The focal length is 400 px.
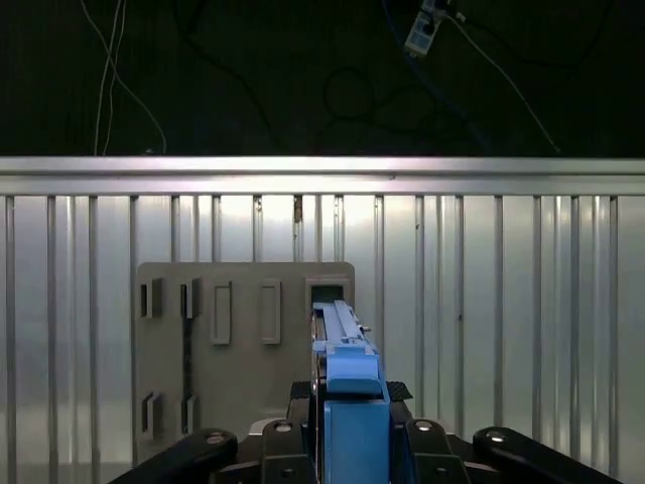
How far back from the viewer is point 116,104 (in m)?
1.213

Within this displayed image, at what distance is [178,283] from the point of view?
14.91 inches

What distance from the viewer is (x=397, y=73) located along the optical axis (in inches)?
48.04

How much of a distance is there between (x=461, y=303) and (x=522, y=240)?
8.8 centimetres

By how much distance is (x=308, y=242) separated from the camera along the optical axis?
1.288ft

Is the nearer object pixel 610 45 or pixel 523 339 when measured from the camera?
pixel 523 339

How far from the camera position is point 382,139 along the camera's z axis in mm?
1225

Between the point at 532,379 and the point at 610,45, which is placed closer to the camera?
the point at 532,379

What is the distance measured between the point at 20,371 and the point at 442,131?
117.8cm

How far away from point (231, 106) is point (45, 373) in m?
0.996

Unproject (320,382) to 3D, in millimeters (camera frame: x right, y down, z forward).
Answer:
(0, 47, 137)

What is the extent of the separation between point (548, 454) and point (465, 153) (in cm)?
124.3

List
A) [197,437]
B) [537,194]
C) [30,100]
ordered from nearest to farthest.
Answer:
[197,437] → [537,194] → [30,100]

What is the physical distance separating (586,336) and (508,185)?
0.172 m

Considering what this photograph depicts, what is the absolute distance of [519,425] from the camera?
0.396 m

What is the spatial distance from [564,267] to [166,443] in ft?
1.402

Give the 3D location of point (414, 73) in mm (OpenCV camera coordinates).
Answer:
(290, -532, 1222)

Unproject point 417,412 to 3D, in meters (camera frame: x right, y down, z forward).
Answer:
(0.097, 0.165, 0.394)

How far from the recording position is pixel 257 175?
1.287 ft

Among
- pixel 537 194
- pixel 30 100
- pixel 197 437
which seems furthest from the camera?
pixel 30 100

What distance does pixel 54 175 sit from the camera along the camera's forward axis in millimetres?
385

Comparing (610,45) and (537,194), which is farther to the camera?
(610,45)

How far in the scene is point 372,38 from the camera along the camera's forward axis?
1215 millimetres
